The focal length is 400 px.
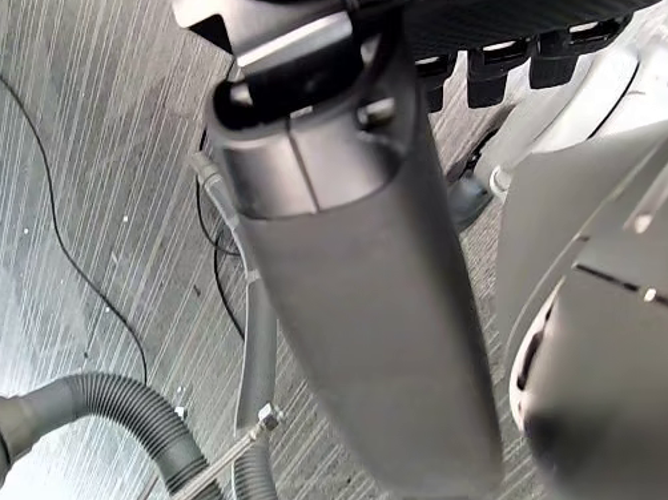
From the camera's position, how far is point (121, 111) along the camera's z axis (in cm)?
72.7

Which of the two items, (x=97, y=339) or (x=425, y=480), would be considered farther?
(x=97, y=339)

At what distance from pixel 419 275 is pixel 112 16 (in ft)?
2.79

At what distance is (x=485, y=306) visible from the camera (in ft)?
2.21

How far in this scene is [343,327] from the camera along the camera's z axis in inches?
2.30

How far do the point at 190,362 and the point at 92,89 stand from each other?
604mm

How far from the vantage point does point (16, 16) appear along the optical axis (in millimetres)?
719

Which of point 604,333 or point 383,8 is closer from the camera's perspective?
point 383,8

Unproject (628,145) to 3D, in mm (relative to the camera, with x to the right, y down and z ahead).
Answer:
(113, -41, 161)

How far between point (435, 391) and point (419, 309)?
1.5 centimetres

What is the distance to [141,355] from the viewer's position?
0.93 metres

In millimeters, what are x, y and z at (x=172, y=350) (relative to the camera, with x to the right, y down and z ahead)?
(-369, 228, 903)

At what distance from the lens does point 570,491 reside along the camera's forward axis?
68 mm

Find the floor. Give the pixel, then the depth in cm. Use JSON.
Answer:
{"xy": [31, 173], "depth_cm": 83.4}

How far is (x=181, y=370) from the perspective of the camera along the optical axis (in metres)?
0.91

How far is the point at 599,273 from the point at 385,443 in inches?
3.75

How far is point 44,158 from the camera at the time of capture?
813mm

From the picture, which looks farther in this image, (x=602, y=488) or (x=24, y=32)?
(x=24, y=32)
